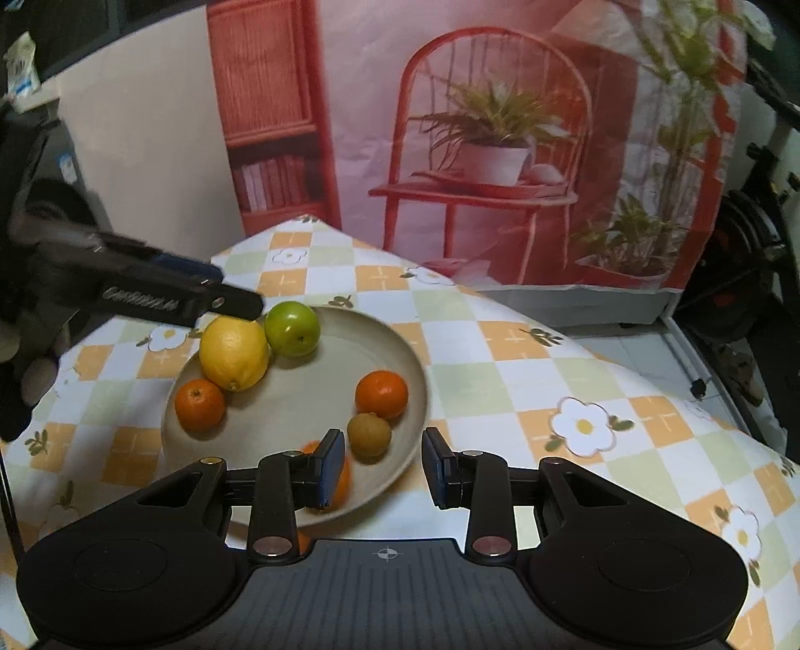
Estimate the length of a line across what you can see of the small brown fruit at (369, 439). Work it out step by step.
True size ≈ 2.9 cm
Opposite edges: (369, 413), (369, 458)
Apparent size = 458 - 413 = 45 px
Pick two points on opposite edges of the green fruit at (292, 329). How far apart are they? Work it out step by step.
True size ≈ 4.8 cm
Opposite edges: (285, 301), (301, 359)
Apparent size = sqrt((301 - 285)^2 + (359 - 301)^2) = 60 px
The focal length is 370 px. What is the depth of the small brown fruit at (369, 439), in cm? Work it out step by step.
Depth = focal length * true size / apparent size = 370 * 2.9 / 45 = 23.8 cm
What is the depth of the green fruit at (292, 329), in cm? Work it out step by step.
Depth = focal length * true size / apparent size = 370 * 4.8 / 60 = 29.6 cm
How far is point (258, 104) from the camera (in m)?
0.55
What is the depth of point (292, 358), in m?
0.31
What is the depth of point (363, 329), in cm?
31.1
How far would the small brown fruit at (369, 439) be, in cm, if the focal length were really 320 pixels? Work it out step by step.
Depth = focal length * true size / apparent size = 320 * 2.9 / 45 = 20.6 cm
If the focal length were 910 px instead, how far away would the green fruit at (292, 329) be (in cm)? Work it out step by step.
Depth = focal length * true size / apparent size = 910 * 4.8 / 60 = 72.8 cm
